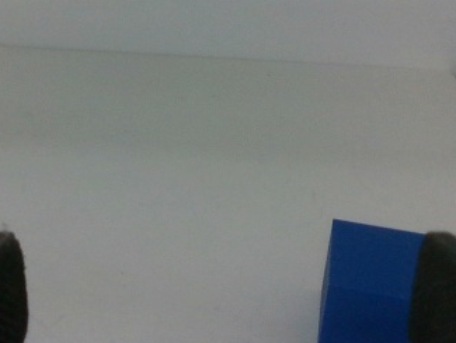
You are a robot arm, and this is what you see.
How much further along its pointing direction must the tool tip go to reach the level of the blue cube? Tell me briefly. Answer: Roughly 15.9cm.
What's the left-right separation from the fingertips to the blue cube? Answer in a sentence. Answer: That's 8.3cm to the right.
